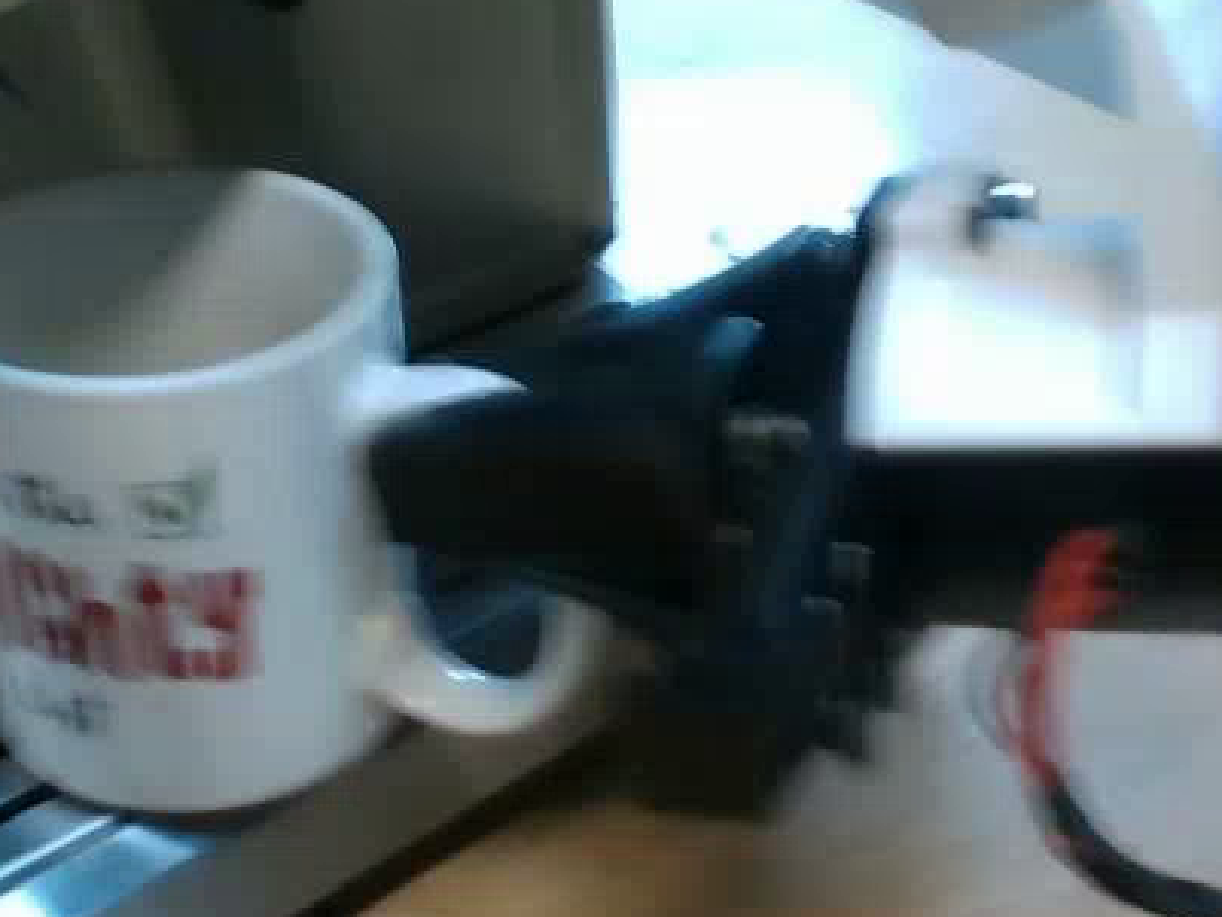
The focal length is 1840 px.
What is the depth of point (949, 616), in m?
0.276
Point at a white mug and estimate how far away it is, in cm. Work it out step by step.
Position in the image: (190, 613)
Edge pixels: (156, 171), (326, 772)
Size in pixels = sqrt((326 - 156)^2 + (772 - 171)^2) = 625 px
Real size ≈ 11.6 cm
Depth = focal length * real size / size in pixels = 1840 * 11.6 / 625 = 34.2 cm
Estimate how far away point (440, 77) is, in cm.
45.3
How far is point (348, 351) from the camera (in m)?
0.304
